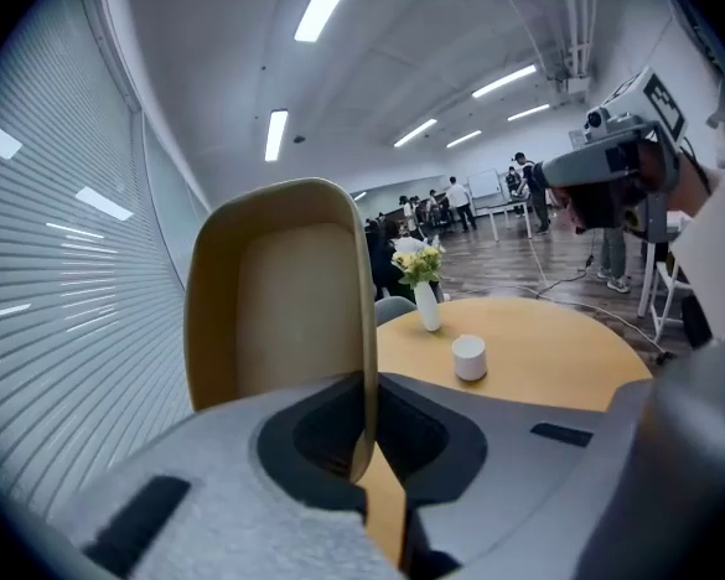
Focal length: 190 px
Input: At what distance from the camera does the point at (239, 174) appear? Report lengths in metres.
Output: That's 3.130 metres.
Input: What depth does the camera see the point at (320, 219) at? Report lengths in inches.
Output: It's roughly 5.3 inches from the lens.
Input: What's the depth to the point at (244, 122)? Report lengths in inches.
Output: It's 80.6 inches away.
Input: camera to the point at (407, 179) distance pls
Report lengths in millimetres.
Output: Close to 4860 millimetres.
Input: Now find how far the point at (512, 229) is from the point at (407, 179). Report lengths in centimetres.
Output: I get 318.9 centimetres.
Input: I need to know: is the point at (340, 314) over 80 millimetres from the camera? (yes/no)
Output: yes
